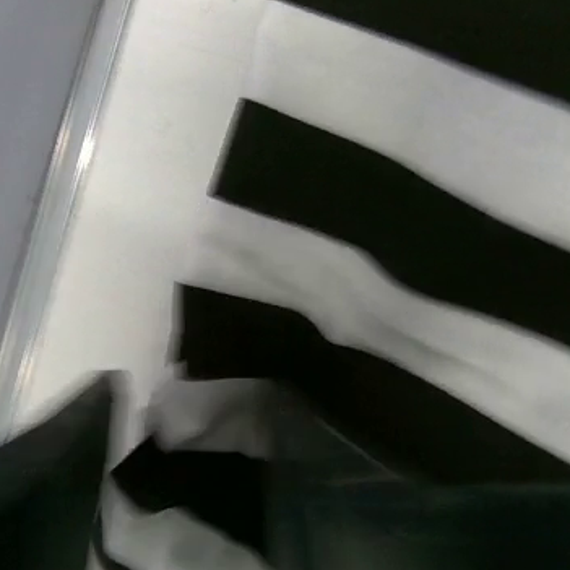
left/right shift for the striped cloth @ column 473, row 237:
5.3 cm to the right
